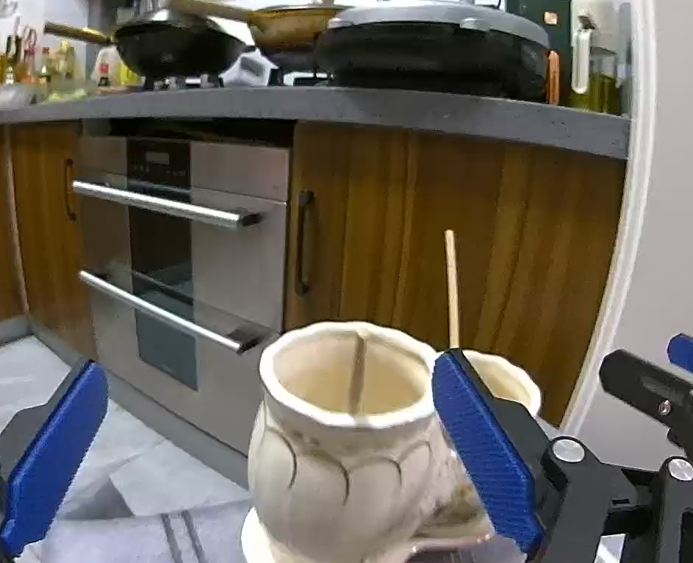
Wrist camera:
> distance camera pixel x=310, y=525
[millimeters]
Pixel x=310, y=525 sits about 179 mm away.
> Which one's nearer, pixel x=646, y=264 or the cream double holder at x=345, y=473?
Going with the cream double holder at x=345, y=473.
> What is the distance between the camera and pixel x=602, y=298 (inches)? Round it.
Around 18 in.
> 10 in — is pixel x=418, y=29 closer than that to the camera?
no
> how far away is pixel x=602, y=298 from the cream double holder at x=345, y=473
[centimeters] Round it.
About 41 cm.
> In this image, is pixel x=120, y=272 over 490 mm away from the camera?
yes
